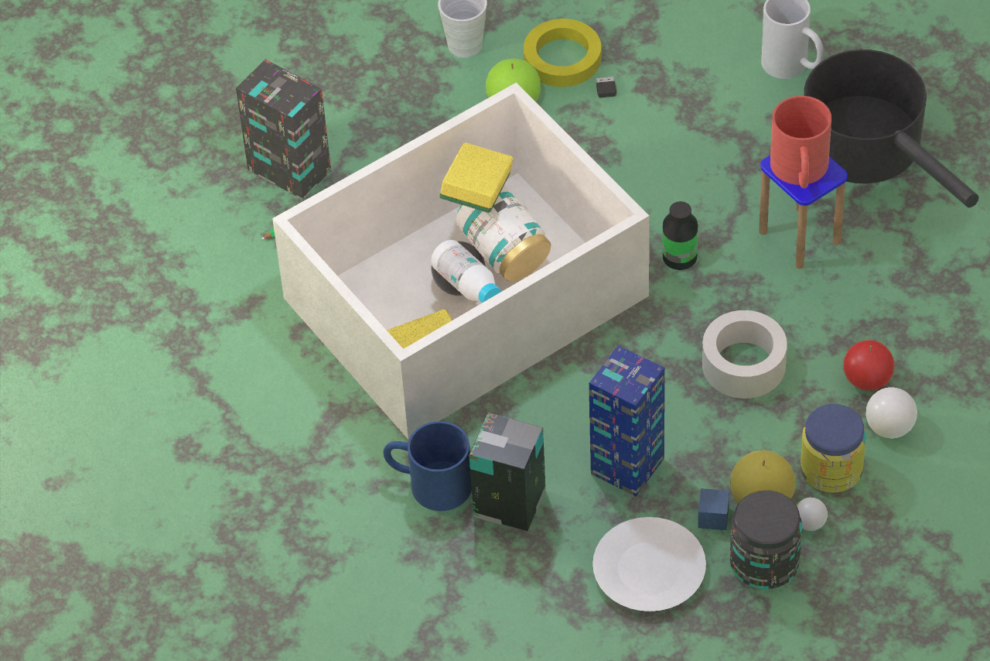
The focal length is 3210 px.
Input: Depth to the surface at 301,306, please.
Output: 4.35 m
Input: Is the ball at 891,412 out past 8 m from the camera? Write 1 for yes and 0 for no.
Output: 0
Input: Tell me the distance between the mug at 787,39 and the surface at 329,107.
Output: 0.66 m
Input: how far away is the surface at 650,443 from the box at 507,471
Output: 0.20 m
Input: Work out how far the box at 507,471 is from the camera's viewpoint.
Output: 4.05 m
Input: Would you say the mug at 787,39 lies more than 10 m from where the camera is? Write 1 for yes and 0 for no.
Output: 0
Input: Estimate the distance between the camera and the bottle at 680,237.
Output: 4.35 m
